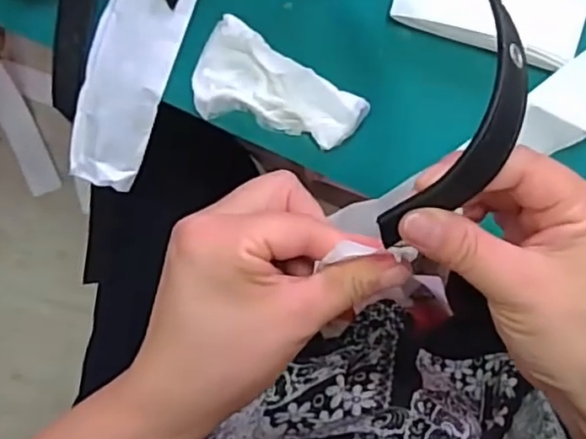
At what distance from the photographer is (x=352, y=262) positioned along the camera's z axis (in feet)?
0.908

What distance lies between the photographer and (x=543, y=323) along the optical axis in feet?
0.755

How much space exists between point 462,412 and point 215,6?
0.325 metres

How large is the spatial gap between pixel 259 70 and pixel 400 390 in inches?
9.14

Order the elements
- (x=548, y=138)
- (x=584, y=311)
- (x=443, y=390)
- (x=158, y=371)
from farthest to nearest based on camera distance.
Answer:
(x=443, y=390)
(x=548, y=138)
(x=158, y=371)
(x=584, y=311)

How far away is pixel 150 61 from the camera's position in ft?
1.278

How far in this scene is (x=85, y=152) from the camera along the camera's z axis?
1.332 feet

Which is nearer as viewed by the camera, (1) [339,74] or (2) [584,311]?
(2) [584,311]

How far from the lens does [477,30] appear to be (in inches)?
14.55

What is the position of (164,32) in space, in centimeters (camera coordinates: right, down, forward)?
(-7.1, -10.9, 38.8)

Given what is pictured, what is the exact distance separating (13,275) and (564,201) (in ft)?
3.579

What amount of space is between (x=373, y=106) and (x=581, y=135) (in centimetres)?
13.0

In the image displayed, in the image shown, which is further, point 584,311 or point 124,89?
point 124,89

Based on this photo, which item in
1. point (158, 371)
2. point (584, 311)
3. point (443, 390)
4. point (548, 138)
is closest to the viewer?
point (584, 311)

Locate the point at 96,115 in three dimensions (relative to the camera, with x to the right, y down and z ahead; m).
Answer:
(-0.109, -0.061, 0.398)

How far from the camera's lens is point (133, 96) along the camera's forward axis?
1.289 ft

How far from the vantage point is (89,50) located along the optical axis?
0.391 m

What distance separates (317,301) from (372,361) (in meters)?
0.226

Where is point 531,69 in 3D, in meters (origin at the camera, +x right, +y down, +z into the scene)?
(0.146, -0.092, 0.373)

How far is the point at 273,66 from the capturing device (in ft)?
1.256

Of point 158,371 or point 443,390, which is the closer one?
point 158,371

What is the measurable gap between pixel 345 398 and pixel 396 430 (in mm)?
120

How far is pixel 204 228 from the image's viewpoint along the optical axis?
0.263 m
